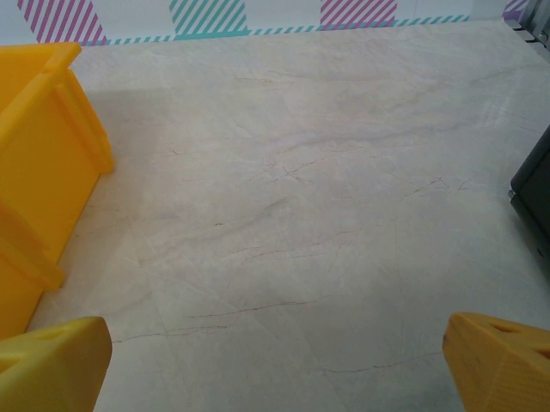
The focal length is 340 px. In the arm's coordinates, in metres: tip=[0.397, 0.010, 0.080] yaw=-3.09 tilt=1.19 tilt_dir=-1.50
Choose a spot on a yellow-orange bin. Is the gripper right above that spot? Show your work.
Yellow-orange bin: pixel (42, 154)
Going straight down, the gripper lands at: (283, 395)
Offset right in the image ≈ -0.122 m
Offset up in the image ≈ 0.101 m
Image right, in the arm's axes = (cos(yaw), sin(yaw)) = (cos(-3.09), sin(-3.09)) = (-0.999, -0.052)
Image up, in the arm's axes = (-sin(yaw), cos(yaw)) = (0.052, -0.999)
Move = offset right × image right + offset up × image up = -0.122 × (-0.999, -0.052) + 0.101 × (0.052, -0.999) = (0.127, -0.095) m
Goal = tip + move = (0.397, 0.010) + (0.127, -0.095) = (0.524, -0.085) m
Distance to move = √(0.127² + (-0.095)²) = 0.159 m
Lined up (within 0.02 m)? 0.159 ≥ 0.02, so no
